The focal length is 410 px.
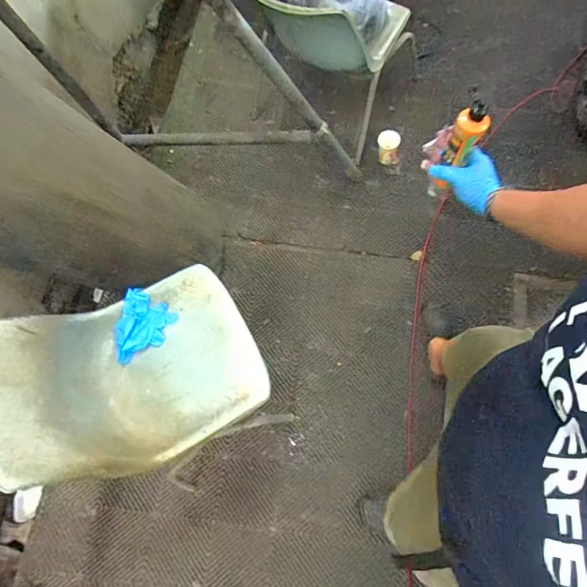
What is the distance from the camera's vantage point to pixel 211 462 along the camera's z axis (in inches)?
56.73

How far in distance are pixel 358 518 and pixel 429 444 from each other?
1.110 feet

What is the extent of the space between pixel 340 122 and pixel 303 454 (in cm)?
148.9

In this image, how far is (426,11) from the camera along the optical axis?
1.95m

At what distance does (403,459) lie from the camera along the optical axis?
137.7 centimetres

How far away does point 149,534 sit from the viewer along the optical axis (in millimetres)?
1401

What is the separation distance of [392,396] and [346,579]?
60.0 centimetres

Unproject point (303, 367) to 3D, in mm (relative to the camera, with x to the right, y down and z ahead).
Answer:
(44, 277, 1530)

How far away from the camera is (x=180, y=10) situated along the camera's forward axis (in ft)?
6.93

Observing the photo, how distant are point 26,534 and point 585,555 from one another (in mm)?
1940

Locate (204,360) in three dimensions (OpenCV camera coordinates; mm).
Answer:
(-236, 185, 1146)

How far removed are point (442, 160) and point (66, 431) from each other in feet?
3.17

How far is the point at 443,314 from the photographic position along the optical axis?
1514mm

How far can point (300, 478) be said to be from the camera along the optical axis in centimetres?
141.1

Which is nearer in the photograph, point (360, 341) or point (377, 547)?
point (377, 547)

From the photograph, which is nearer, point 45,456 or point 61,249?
point 45,456

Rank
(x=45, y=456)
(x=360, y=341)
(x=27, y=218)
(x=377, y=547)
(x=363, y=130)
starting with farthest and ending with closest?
(x=363, y=130), (x=360, y=341), (x=377, y=547), (x=27, y=218), (x=45, y=456)

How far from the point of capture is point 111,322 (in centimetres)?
120.2

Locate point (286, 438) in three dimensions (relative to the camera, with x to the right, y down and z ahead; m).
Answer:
(-0.017, 0.511, 1.449)

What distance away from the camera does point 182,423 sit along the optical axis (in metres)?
1.13

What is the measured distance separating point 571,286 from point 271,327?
3.875 ft

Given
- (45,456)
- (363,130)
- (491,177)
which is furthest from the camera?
(363,130)
